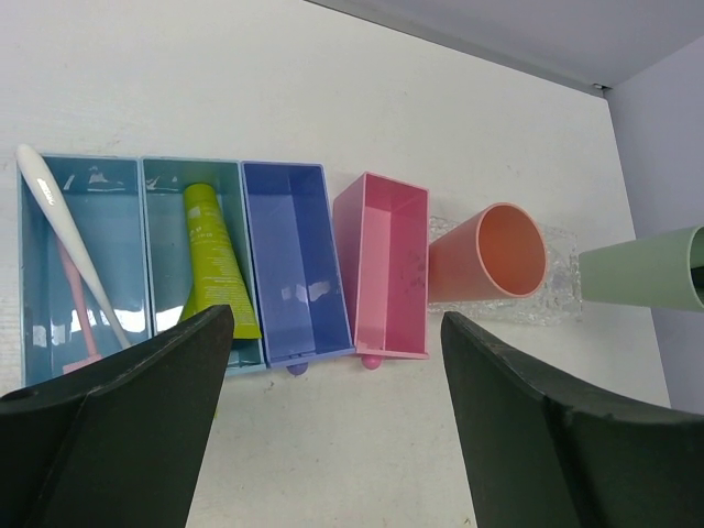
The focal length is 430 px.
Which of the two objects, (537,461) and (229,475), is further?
(229,475)

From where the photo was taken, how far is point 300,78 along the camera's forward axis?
0.478 meters

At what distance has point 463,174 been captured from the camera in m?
0.560

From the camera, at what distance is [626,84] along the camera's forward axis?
2.495ft

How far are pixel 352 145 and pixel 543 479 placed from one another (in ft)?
1.498

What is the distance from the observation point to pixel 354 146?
49.1cm

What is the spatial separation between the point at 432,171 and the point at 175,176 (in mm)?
310

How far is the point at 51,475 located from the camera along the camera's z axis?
0.203 ft

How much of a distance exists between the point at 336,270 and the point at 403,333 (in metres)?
0.105

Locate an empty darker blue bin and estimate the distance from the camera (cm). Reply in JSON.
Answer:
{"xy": [288, 265], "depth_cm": 42.2}

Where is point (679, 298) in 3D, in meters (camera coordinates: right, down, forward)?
(0.330, 0.030, 0.428)

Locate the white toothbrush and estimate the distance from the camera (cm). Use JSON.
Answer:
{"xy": [61, 235], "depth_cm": 29.2}

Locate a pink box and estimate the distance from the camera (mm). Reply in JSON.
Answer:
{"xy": [385, 265], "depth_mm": 470}

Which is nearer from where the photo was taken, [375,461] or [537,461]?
[537,461]

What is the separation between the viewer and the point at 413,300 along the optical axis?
0.418m

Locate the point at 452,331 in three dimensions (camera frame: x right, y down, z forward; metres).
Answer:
(0.031, 0.019, 0.131)

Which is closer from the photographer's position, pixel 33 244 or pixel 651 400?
pixel 33 244

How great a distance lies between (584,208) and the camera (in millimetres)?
661

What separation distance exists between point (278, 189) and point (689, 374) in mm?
682

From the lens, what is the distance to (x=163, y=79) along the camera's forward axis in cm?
40.8
